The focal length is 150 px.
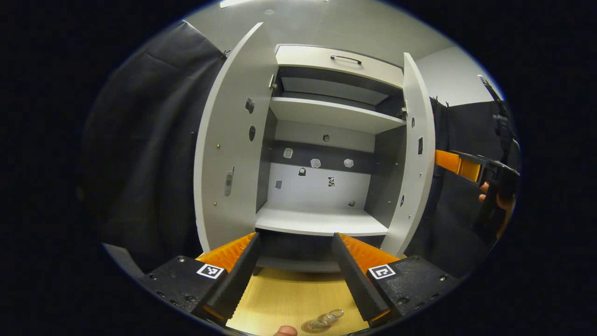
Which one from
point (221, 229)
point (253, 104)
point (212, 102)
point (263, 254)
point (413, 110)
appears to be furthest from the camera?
point (263, 254)

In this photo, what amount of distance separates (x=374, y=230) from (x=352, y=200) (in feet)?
0.856

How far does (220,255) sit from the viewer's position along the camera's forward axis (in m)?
0.086

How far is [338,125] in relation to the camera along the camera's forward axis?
0.620 metres

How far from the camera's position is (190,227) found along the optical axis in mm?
588

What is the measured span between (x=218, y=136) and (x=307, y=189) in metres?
0.539

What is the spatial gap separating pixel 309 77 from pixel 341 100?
0.791 ft

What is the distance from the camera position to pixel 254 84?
10.11 inches

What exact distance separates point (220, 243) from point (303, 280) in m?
0.494

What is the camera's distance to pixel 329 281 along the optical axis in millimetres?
461

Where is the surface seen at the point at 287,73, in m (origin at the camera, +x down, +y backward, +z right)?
(-0.405, -0.436, -0.035)

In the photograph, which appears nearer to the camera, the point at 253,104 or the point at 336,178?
the point at 253,104

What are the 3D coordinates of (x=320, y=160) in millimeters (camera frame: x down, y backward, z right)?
(-53, -665, 106)

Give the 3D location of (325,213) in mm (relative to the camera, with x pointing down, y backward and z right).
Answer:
(205, -590, 117)

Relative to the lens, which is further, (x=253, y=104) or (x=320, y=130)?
(x=320, y=130)

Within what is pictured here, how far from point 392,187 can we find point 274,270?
24.73 inches

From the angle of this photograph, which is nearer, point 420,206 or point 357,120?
point 420,206

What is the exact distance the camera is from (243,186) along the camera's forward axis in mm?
308

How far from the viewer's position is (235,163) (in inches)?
9.96

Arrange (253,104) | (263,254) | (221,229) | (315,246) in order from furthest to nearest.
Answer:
(315,246)
(263,254)
(253,104)
(221,229)

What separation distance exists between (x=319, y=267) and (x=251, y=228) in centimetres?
31.1

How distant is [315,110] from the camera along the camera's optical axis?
0.475m

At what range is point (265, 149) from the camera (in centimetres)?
51.4
